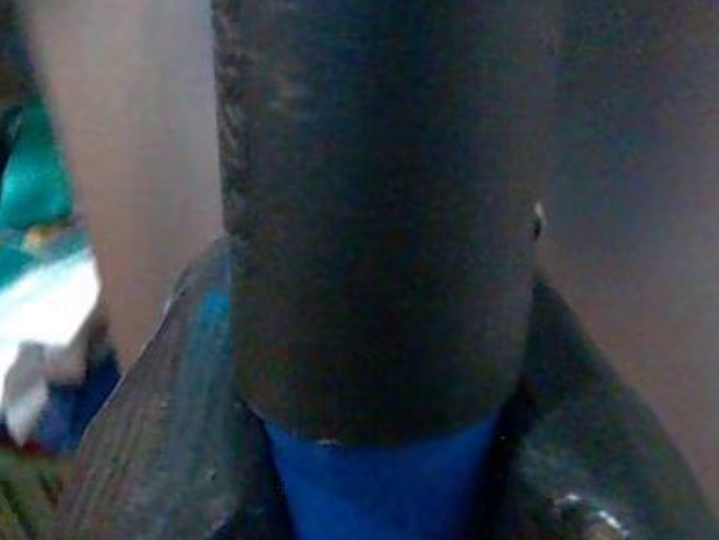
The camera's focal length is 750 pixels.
far object the spot at pixel (152, 110) vs the spot at pixel (581, 383): the spot at pixel (152, 110)
the blue shaft at (381, 520) range from camera: 6.2 centimeters
the spot at pixel (431, 509) depth estimate: 6.3 centimeters
farther of the spot at pixel (248, 417) and the spot at pixel (67, 328): the spot at pixel (67, 328)
est. distance the blue shaft at (381, 520) to the spot at pixel (431, 509): 0.4 centimeters
the spot at pixel (19, 230) camera depth: 64.9 centimeters
the spot at pixel (41, 402) distance to camera: 62.1 centimeters
true distance the spot at pixel (581, 383) to the spot at pixel (19, 230): 67.0 centimeters
